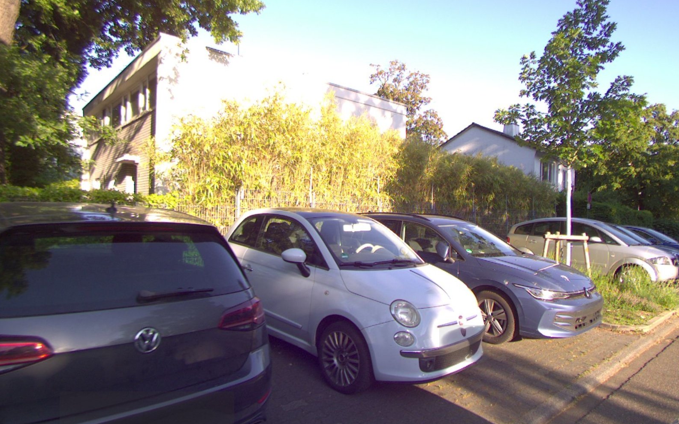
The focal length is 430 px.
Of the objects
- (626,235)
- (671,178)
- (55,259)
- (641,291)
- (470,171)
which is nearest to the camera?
(55,259)

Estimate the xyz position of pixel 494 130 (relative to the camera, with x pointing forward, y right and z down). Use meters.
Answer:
(30.41, 10.97, -5.56)

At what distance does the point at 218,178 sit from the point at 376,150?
5247 mm

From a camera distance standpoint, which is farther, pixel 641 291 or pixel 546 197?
pixel 546 197

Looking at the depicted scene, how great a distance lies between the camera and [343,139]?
1079 cm

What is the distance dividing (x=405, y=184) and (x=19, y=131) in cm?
937

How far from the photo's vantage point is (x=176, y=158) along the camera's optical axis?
29.8 feet

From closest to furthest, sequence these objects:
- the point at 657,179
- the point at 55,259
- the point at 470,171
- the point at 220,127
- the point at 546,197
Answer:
1. the point at 55,259
2. the point at 220,127
3. the point at 470,171
4. the point at 546,197
5. the point at 657,179

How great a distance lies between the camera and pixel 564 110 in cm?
848

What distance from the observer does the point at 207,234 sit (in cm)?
243

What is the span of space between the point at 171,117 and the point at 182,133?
0.36m

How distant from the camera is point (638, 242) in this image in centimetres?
965

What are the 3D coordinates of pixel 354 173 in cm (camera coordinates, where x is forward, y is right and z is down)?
(1134, 38, -97)

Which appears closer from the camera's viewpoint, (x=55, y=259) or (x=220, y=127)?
(x=55, y=259)

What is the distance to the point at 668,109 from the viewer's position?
40066 mm

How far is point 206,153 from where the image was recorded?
29.1 ft

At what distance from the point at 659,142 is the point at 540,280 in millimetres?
41056

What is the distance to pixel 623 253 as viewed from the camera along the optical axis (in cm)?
943

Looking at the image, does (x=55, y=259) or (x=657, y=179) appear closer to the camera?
(x=55, y=259)

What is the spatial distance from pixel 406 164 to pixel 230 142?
539 centimetres

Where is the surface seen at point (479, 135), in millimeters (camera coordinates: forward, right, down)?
(31209, 10192, -5378)

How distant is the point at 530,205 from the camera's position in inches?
739

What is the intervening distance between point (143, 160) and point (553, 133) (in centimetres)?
853
